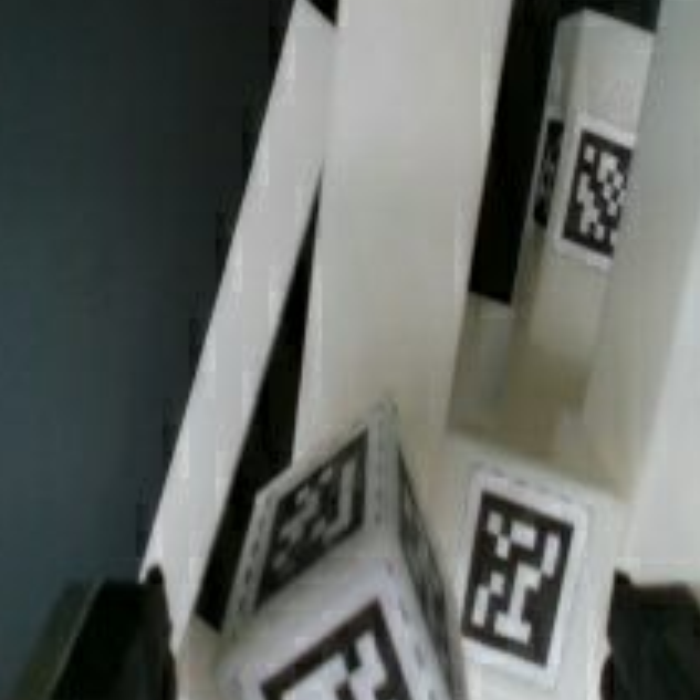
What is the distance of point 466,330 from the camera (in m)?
0.201

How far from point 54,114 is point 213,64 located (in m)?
0.062

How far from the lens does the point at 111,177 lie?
201 mm

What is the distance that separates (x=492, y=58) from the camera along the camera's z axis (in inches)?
3.66

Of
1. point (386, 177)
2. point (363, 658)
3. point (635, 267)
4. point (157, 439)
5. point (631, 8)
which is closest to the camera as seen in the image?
point (363, 658)

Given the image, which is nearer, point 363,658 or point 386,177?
point 363,658

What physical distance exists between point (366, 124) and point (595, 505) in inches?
2.56

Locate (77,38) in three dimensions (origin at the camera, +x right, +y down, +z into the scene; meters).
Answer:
(-0.100, -0.065, 0.193)

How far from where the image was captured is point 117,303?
20.8 cm

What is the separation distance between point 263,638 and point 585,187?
136 mm

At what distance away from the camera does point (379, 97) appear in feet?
0.311

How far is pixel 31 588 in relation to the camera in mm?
228

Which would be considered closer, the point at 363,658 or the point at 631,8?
the point at 363,658

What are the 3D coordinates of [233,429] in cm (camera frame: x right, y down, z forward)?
(-4.0, 1.6, 18.2)

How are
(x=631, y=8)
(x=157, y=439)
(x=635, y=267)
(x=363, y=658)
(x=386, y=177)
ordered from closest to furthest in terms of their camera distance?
(x=363, y=658)
(x=386, y=177)
(x=635, y=267)
(x=631, y=8)
(x=157, y=439)

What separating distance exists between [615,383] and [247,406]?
0.374 ft

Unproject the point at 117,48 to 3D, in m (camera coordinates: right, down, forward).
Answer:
(-0.085, -0.063, 0.193)

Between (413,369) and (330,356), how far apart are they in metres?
0.016

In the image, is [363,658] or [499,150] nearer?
[363,658]

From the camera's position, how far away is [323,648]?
2.96 inches

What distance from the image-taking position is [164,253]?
0.204 meters

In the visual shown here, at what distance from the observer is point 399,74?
0.094m

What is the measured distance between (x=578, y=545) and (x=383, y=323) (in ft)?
0.166
